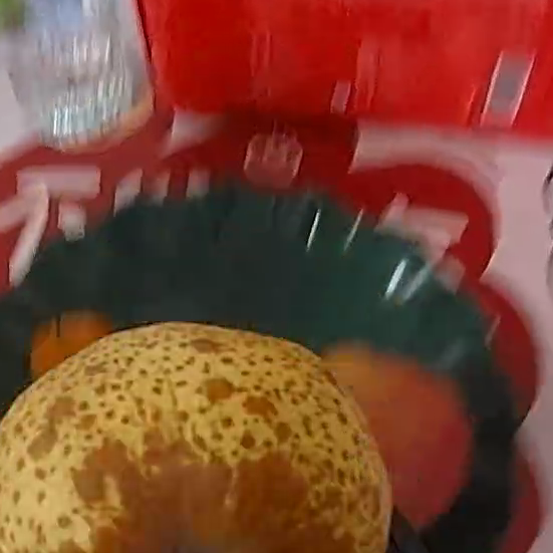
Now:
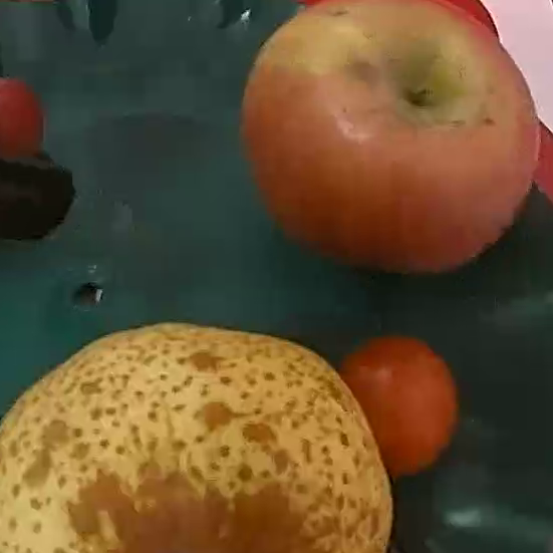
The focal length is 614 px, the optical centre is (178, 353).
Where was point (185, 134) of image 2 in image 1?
[273, 314]
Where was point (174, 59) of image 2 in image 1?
[267, 256]
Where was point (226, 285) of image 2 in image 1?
hidden
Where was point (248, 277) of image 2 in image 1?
hidden
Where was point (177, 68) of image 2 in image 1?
[269, 263]
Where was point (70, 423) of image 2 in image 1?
moved
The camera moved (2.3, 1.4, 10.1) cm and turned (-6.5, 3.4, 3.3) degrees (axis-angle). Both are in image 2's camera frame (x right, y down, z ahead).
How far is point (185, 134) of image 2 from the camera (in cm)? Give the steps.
In image 1: (273, 314)
Lens distortion: too large to triangulate
Depth: about 17.3 cm
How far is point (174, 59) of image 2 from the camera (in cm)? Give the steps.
In image 1: (267, 256)
Lens distortion: too large to triangulate
Depth: about 18.0 cm
